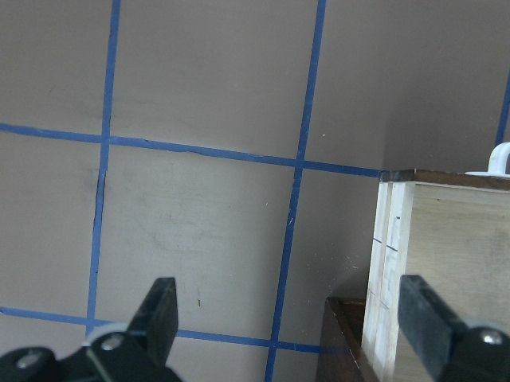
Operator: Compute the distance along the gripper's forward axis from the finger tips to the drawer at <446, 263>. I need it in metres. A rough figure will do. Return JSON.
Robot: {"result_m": 0.17}
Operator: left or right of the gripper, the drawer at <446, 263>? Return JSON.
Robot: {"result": "right"}
